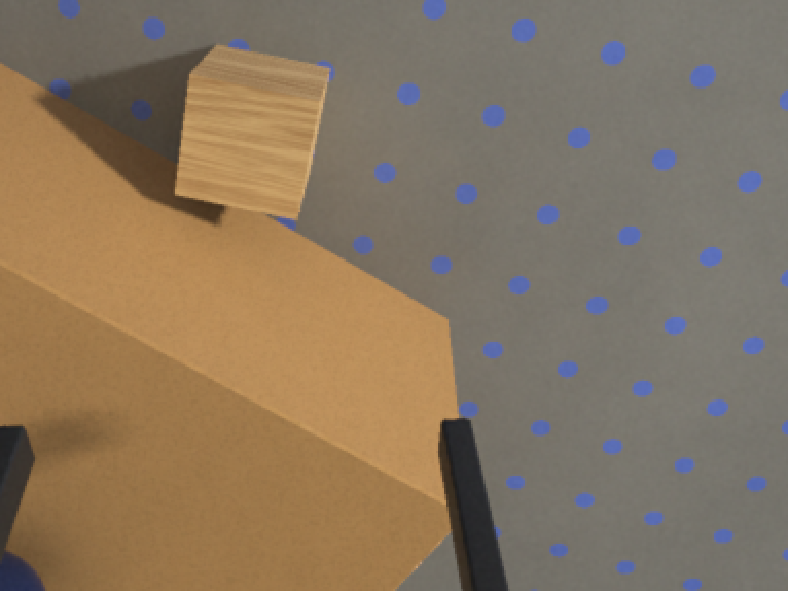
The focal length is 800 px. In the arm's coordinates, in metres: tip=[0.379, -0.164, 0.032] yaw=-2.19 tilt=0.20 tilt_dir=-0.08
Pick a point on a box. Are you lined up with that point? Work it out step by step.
Box: pixel (134, 388)
Spot straight below the gripper: (304, 184)
Error right in the picture ≈ -0.032 m
Error up in the picture ≈ -0.017 m
Picture right, in the arm's axes = (cos(yaw), sin(yaw)) = (cos(-2.19), sin(-2.19)) = (-0.580, -0.814)
Picture up, in the arm's axes = (-sin(yaw), cos(yaw)) = (0.814, -0.580)
Move = error right · picture right + error up · picture up = -0.032 · (-0.580, -0.814) + (-0.017) · (0.814, -0.580) = (0.005, 0.036) m
Target = tip + move = (0.379, -0.164) + (0.005, 0.036) = (0.384, -0.128) m
Distance to move = √(0.005² + 0.036²) = 0.036 m
Lined up (within 0.02 m)? 0.036 ≥ 0.02, so no
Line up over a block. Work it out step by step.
Block: pixel (249, 130)
Spot straight below the gripper: (304, 184)
Error right in the picture ≈ -0.011 m
Error up in the picture ≈ 0.030 m
Picture right, in the arm's axes = (cos(yaw), sin(yaw)) = (cos(-2.19), sin(-2.19)) = (-0.580, -0.814)
Picture up, in the arm's axes = (-sin(yaw), cos(yaw)) = (0.814, -0.580)
Move = error right · picture right + error up · picture up = -0.011 · (-0.580, -0.814) + 0.030 · (0.814, -0.580) = (0.031, -0.008) m
Target = tip + move = (0.379, -0.164) + (0.031, -0.008) = (0.410, -0.172) m
Distance to move = √(0.031² + (-0.008)²) = 0.032 m
Lined up before the move (within 0.02 m)? 0.032 ≥ 0.02, so no
